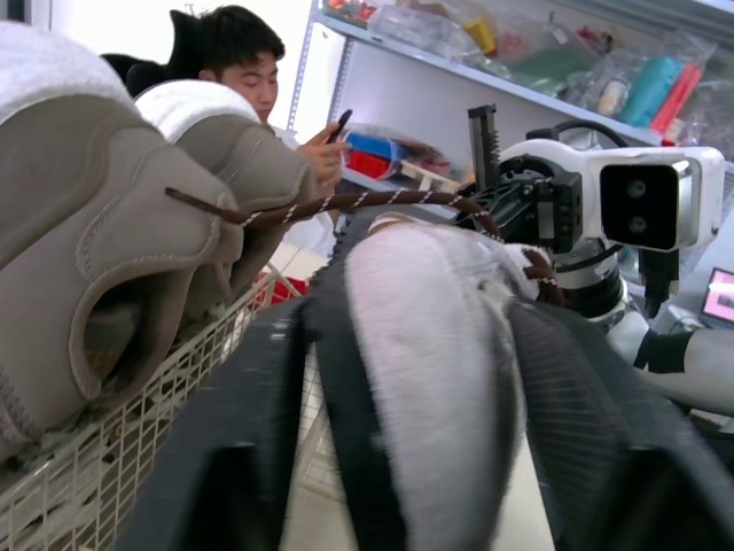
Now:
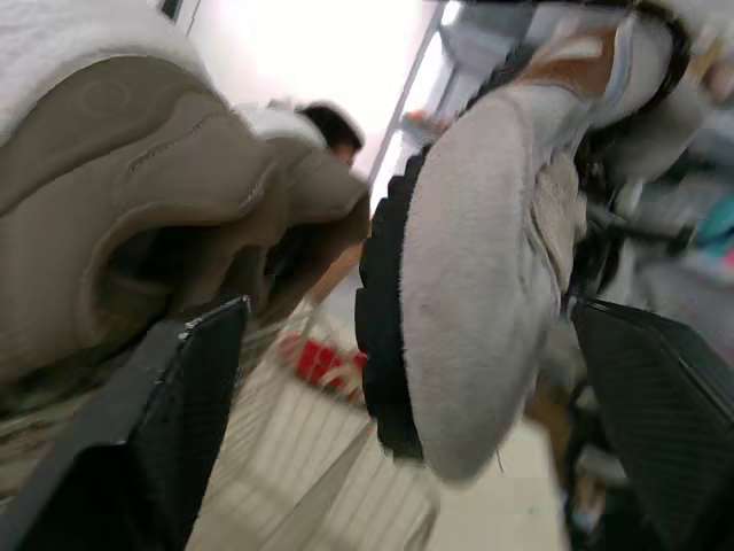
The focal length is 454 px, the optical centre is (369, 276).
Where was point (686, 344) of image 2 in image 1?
on the gripper
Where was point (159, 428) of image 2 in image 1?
on the gripper
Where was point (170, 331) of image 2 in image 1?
on the gripper
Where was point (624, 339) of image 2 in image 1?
on the gripper
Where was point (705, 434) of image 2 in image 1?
on the gripper
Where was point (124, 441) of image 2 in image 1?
on the gripper
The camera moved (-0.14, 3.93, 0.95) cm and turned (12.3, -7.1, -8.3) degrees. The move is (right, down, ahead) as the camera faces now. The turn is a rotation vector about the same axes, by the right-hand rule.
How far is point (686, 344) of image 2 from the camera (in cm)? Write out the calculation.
In image 1: it moves with the camera, so can't triangulate
Estimated depth ~ 7.1 cm
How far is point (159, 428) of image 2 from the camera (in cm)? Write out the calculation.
In image 1: it moves with the camera, so can't triangulate
Estimated depth ~ 6.2 cm
